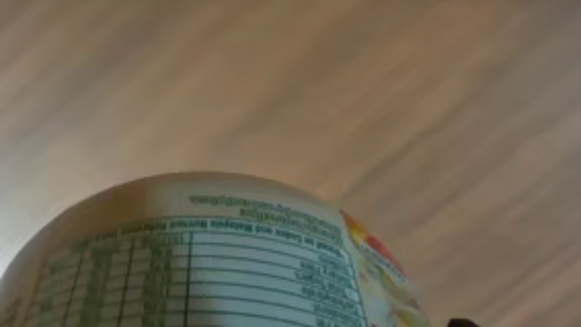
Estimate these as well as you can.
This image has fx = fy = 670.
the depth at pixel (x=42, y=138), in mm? 275 mm
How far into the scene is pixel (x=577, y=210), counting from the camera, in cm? 28.6 cm
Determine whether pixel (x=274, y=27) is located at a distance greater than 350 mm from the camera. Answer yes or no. No
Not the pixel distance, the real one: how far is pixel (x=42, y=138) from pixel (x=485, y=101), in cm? 18.4 cm
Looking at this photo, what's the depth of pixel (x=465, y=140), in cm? 27.9 cm
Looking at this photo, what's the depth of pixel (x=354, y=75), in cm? 27.2 cm
